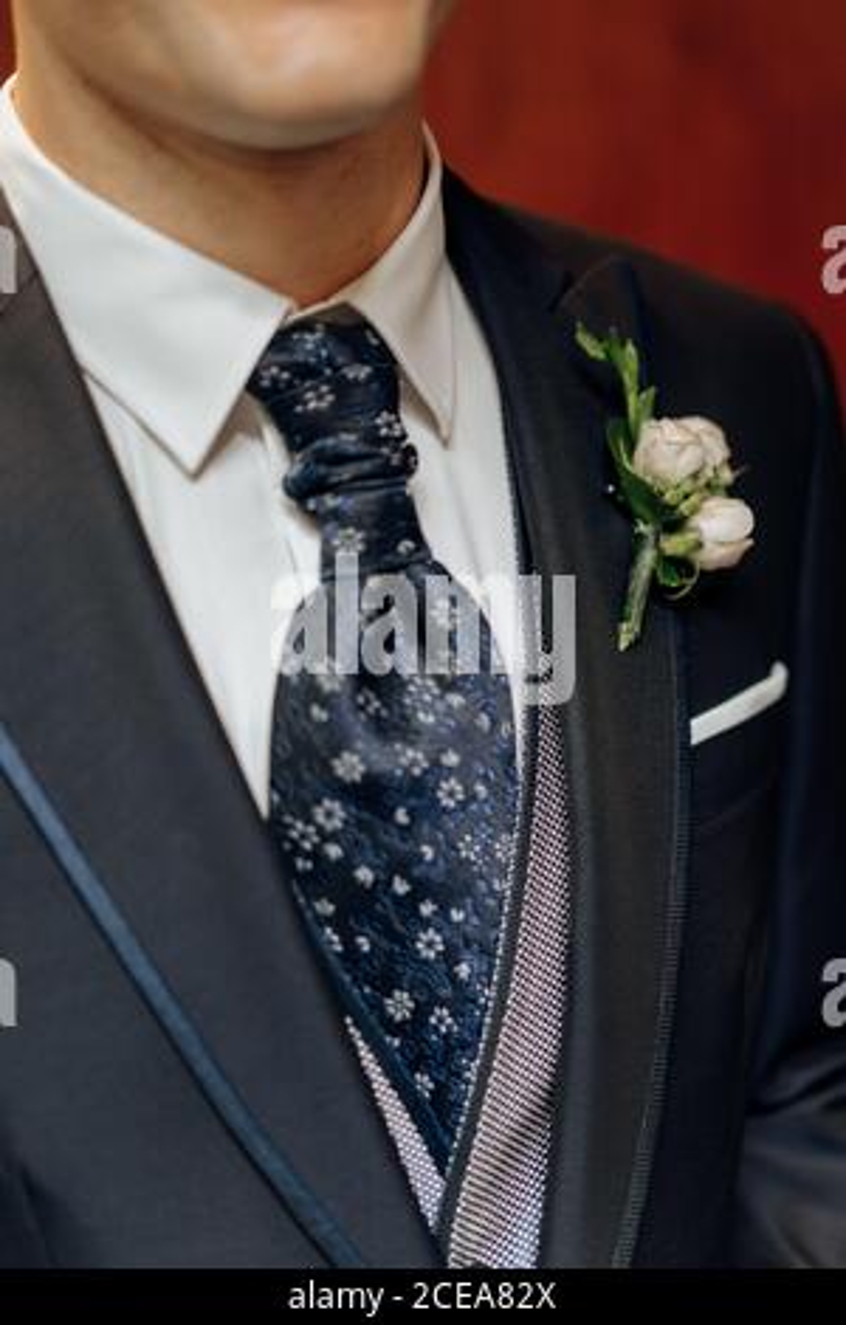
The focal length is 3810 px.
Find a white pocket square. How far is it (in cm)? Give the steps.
Pixel: (740, 706)
Opposite edges: (692, 740), (788, 675)
Apparent span = √((788 - 692)² + (740 - 675)²) = 116 px
Actual span ≈ 3.8 cm
Distance from the camera = focal length × actual span / apparent span = 3810 × 3.8 / 116 = 124.8 cm
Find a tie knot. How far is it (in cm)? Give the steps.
Pixel: (345, 438)
Opposite edges: (308, 322), (384, 568)
Apparent span = √((384 - 308)² + (568 - 322)²) = 257 px
Actual span ≈ 7.9 cm
Distance from the camera = focal length × actual span / apparent span = 3810 × 7.9 / 257 = 117.1 cm
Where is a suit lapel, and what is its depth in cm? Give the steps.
Pixel: (593, 723)
Opposite edges: (534, 241), (627, 1255)
Apparent span = √((627 - 534)² + (1255 - 241)²) = 1018 px
Actual span ≈ 32.5 cm
Distance from the camera = focal length × actual span / apparent span = 3810 × 32.5 / 1018 = 121.6 cm
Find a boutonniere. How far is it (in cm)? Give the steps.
Pixel: (669, 489)
Opposite edges: (633, 342), (692, 587)
Apparent span = √((692 - 633)² + (587 - 342)²) = 252 px
Actual span ≈ 8.3 cm
Distance from the camera = focal length × actual span / apparent span = 3810 × 8.3 / 252 = 125.5 cm
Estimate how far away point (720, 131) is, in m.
1.534
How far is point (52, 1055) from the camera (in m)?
1.126
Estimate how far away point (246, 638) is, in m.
1.165
